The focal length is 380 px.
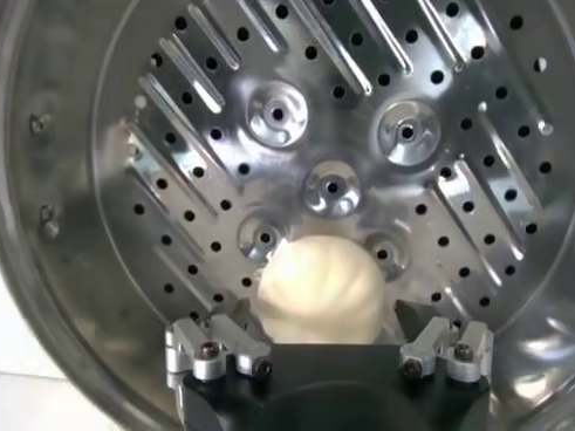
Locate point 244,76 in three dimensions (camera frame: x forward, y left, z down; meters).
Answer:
(0.207, 0.023, -0.074)

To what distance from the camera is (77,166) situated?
212mm

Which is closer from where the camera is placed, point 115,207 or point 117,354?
point 117,354

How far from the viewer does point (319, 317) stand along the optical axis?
0.653 ft

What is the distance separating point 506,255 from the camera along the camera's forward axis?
0.723ft

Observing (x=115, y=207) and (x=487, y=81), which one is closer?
(x=487, y=81)

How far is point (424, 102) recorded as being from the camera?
20.2 cm

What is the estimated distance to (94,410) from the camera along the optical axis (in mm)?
412

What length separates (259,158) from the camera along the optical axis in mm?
220

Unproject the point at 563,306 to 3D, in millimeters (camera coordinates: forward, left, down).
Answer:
(200, -150, 49)

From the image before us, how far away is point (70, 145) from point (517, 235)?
252mm

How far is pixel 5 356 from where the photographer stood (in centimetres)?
45.2

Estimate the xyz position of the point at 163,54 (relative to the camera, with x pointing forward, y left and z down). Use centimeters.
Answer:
(20.8, 6.6, -8.6)

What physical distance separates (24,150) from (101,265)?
0.078m

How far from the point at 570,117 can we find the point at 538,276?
0.091 m

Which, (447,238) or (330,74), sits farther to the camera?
(447,238)

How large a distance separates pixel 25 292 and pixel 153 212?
0.078 meters

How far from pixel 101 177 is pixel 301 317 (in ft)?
0.457

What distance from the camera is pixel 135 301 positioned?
0.785 ft

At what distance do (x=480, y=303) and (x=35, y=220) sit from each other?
9.87 inches

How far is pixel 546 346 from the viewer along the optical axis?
19.6cm
